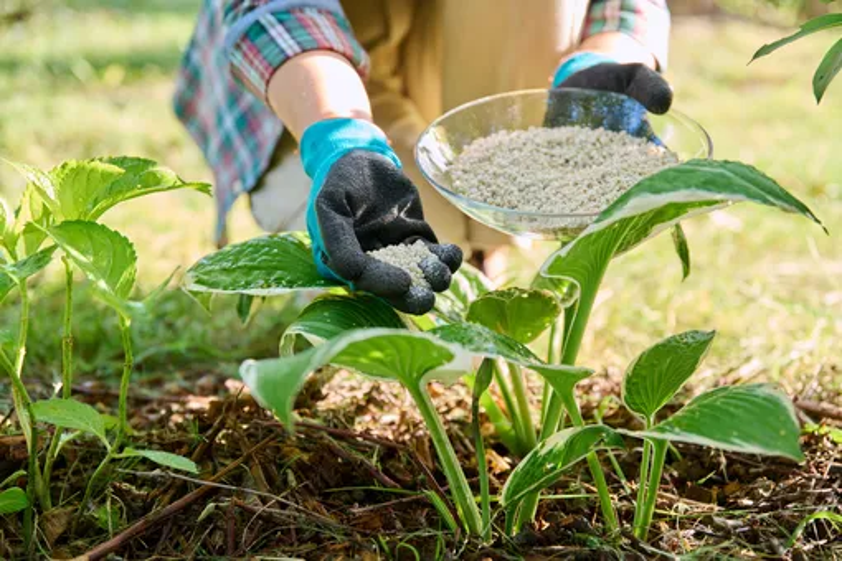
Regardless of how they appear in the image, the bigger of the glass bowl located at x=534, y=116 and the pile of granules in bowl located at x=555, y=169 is the glass bowl.
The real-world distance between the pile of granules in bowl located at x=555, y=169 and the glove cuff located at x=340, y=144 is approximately 0.18 metres.
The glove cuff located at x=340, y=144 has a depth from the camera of 1.31 metres.
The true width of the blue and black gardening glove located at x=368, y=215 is 0.09 metres.
